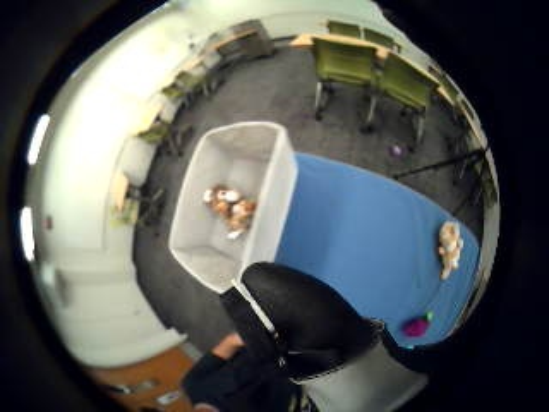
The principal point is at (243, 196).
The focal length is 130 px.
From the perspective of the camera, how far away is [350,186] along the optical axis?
305 millimetres

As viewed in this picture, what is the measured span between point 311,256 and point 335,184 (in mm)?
214

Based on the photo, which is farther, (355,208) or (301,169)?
(301,169)

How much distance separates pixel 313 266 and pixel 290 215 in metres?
0.162

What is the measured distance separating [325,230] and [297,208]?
0.331 feet

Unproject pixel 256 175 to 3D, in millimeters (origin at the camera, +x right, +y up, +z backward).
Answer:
(39, 65, -406)

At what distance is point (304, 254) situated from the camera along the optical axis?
1.095 ft

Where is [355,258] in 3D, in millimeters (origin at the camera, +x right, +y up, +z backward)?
(291, -160, -258)

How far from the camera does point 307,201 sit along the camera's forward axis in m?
0.363

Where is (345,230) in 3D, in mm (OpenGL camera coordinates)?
(269, -90, -291)

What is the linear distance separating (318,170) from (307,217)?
143 mm

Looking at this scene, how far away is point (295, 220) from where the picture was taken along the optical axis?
1.211ft

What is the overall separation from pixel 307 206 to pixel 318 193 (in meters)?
0.050

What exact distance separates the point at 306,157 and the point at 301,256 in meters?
0.305

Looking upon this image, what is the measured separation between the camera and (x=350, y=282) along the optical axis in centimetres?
24.6

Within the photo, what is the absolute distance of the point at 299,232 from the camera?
14.05 inches

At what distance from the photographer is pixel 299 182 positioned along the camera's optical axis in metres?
0.388

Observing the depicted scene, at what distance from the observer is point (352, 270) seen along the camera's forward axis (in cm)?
25.4

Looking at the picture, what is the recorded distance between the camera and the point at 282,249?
1.211 feet
